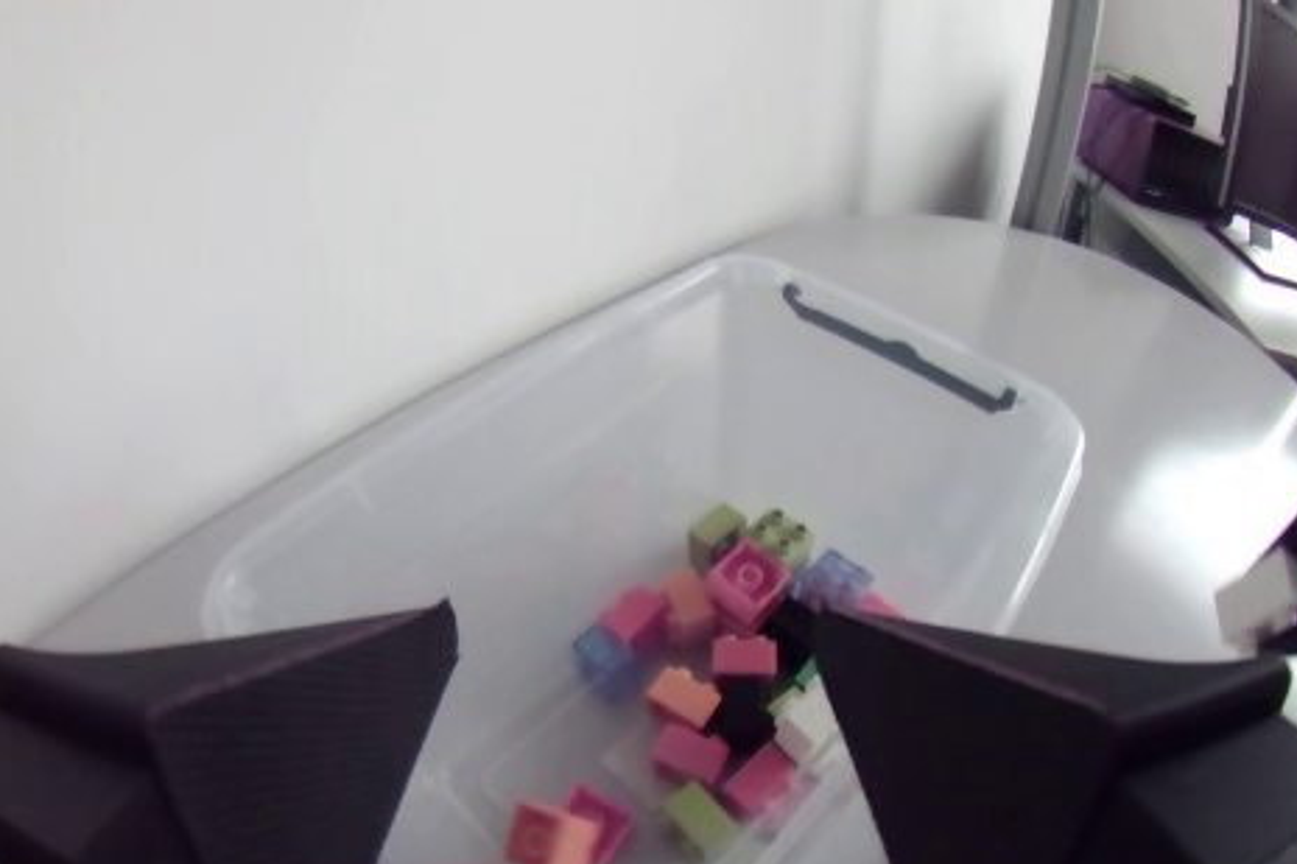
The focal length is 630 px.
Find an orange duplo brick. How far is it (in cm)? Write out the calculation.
Position in the image: (689, 599)
Opposite edges: (679, 572), (697, 643)
Span in the image = sqrt((697 - 679)**2 + (643 - 572)**2) = 73 px
Physical span ~ 3.9 cm
Depth = focal length * physical span / span in the image = 630 * 3.9 / 73 = 33.7 cm
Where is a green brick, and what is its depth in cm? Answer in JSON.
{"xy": [694, 815], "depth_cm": 24.4}
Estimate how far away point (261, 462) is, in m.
0.447
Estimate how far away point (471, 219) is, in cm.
47.2
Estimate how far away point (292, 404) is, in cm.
44.4
